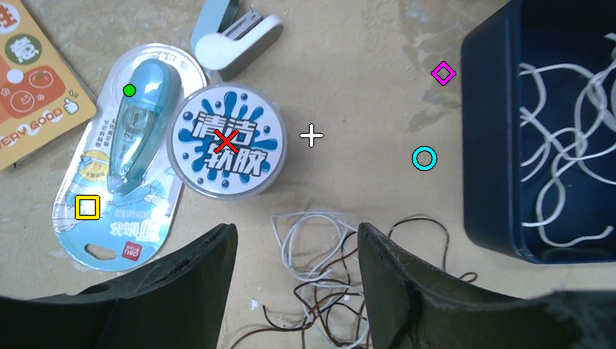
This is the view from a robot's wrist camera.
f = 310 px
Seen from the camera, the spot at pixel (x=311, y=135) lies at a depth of 24.3 centimeters.
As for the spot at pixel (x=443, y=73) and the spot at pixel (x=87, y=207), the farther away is the spot at pixel (x=443, y=73).
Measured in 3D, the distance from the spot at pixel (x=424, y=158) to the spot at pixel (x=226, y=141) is 16.1 centimeters.
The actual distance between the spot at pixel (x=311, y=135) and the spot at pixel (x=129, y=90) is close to 13.0 centimeters.
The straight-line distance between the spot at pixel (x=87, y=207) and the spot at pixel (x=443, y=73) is 29.2 centimeters.
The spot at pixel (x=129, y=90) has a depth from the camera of 20.9 centimeters.
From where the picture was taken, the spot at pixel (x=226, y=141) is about 16.8 centimeters away.
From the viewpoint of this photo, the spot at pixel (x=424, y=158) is 25.3 centimeters away.
